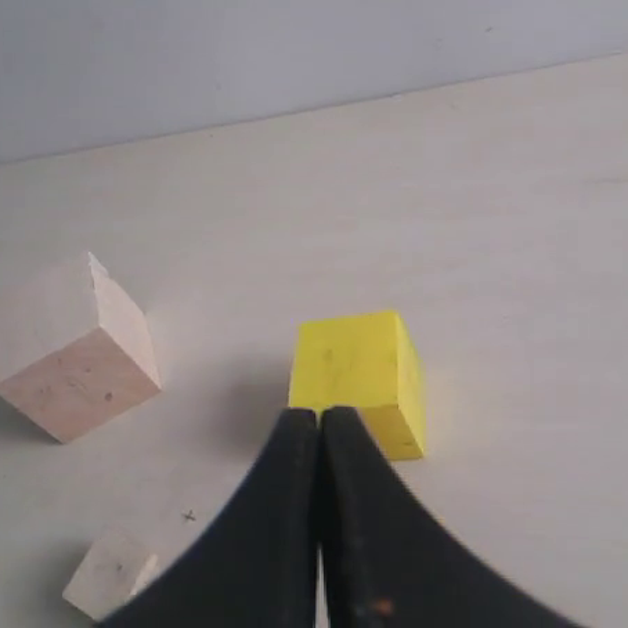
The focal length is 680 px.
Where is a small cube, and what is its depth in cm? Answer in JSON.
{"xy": [71, 345], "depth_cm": 42.4}
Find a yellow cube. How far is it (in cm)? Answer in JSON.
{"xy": [354, 361], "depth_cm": 36.8}
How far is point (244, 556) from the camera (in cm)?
7.3
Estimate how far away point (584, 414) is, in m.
0.369
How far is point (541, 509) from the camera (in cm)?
34.5
